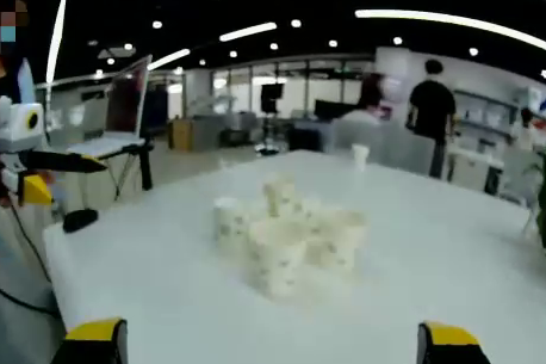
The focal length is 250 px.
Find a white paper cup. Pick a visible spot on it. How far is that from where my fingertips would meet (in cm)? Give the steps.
Where the fingertips would meet: pixel (290, 315), depth ~ 12.8 cm
White paper cup: pixel (336, 245), depth ~ 34.1 cm
Forward = object depth - fingertip depth = 34.1 - 12.8 = 21.3 cm
Right of the fingertips ~ 8.2 cm
Down from the fingertips ~ -1.0 cm
Distance = sqrt(forward**2 + right**2 + down**2) = sqrt(21.3**2 + 8.2**2 + (-1.0)**2) = 22.8 cm
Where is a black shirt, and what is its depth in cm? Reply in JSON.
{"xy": [432, 97], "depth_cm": 184.2}
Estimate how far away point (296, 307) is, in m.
0.300
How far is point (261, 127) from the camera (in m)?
5.537
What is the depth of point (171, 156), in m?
4.983
